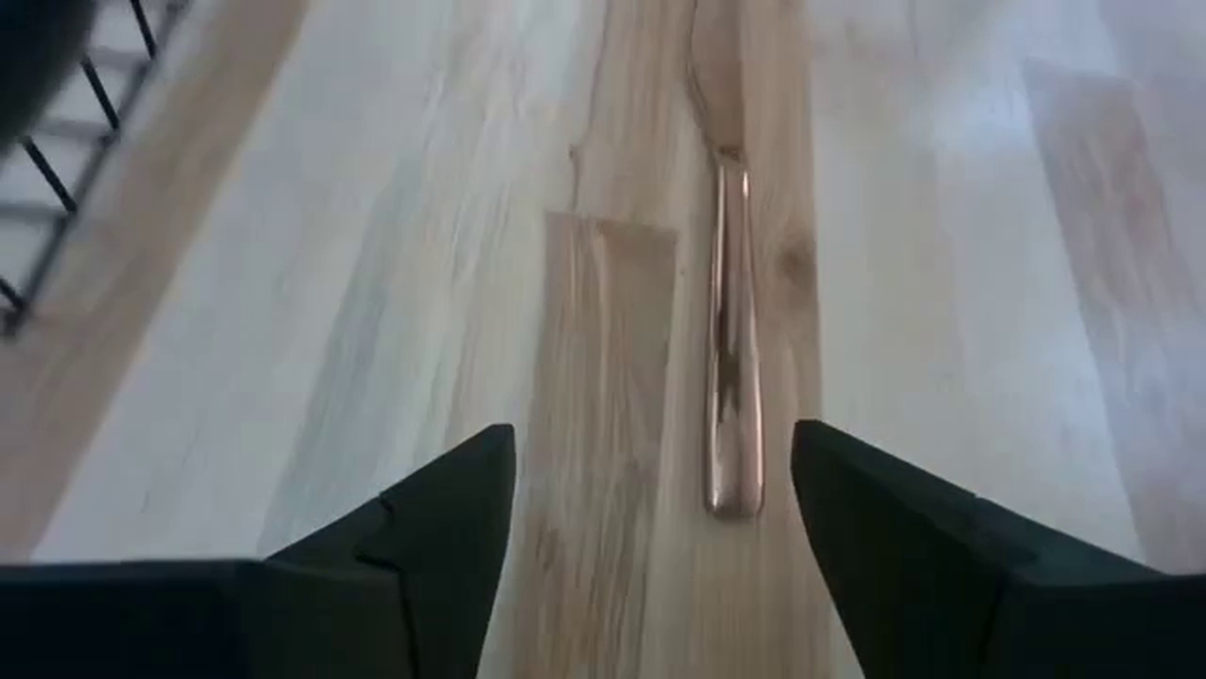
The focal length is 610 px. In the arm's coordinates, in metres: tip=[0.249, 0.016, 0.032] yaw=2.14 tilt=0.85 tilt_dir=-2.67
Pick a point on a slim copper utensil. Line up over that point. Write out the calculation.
Slim copper utensil: at (735, 472)
Spot straight below the gripper: (628, 514)
Error right in the image: about 0.028 m
Error up in the image: about 0.012 m
Image right, in the arm's axes = (cos(yaw), sin(yaw)) = (cos(2.14), sin(2.14)) = (-0.539, 0.842)
Image up, in the arm's axes = (-sin(yaw), cos(yaw)) = (-0.842, -0.539)
Move = error right * image right + error up * image up = 0.028 * (-0.539, 0.842) + 0.012 * (-0.842, -0.539) = (-0.025, 0.017) m
Target = tip + move = (0.249, 0.016) + (-0.025, 0.017) = (0.224, 0.033) m
Length of the move = sqrt((-0.025)^2 + 0.017^2) = 0.030 m
Lined up already (within 0.02 m)? 0.030 >= 0.02, so no
